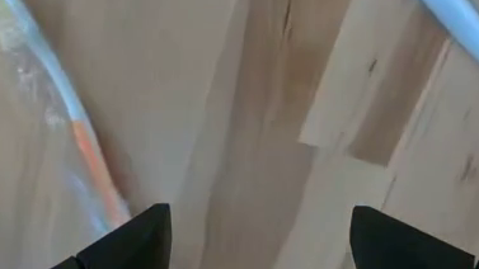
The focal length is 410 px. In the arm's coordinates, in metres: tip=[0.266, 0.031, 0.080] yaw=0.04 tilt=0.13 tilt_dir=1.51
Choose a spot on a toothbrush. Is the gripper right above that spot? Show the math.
Toothbrush: at (447, 3)
Going straight down, the gripper lands at: (247, 162)
Offset right in the image ~ 0.082 m
Offset up in the image ~ 0.068 m
Image right, in the arm's axes = (cos(yaw), sin(yaw)) = (cos(0.04), sin(0.04)) = (0.999, 0.040)
Image up, in the arm's axes = (-sin(yaw), cos(yaw)) = (-0.040, 0.999)
Move = offset right * image right + offset up * image up = 0.082 * (0.999, 0.040) + 0.068 * (-0.040, 0.999) = (0.079, 0.071) m
New position = tip + move = (0.266, 0.031) + (0.079, 0.071) = (0.345, 0.102) m
Distance to move = sqrt(0.079**2 + 0.071**2) = 0.106 m
Lined up (within 0.02 m)? 0.106 >= 0.02, so no
